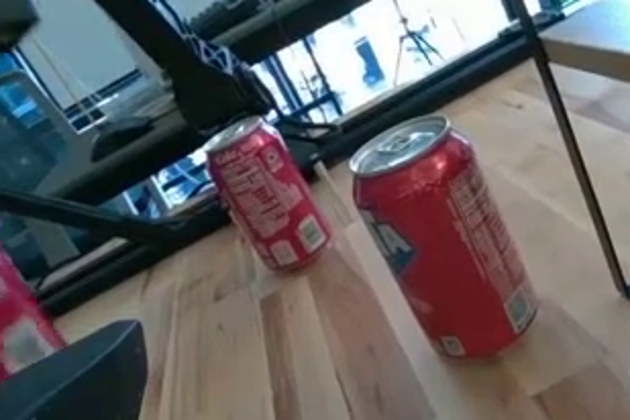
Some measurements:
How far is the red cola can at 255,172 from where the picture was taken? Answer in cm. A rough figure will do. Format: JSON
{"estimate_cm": 52}

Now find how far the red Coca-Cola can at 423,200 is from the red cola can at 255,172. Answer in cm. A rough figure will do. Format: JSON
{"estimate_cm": 24}

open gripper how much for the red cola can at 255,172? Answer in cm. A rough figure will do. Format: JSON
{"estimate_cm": 6}

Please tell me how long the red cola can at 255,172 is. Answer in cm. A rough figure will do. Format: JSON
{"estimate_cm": 13}

